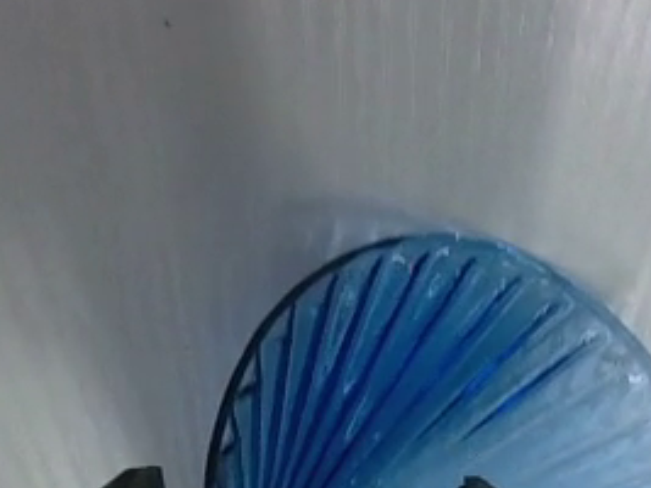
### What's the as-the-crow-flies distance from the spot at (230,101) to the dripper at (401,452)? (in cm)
7.0 cm.

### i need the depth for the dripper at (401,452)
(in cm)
16.7 cm.

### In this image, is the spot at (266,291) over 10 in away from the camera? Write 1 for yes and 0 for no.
0

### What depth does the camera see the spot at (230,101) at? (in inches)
5.3 in.

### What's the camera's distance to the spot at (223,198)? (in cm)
14.5 cm.

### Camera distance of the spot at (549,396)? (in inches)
6.6 in.

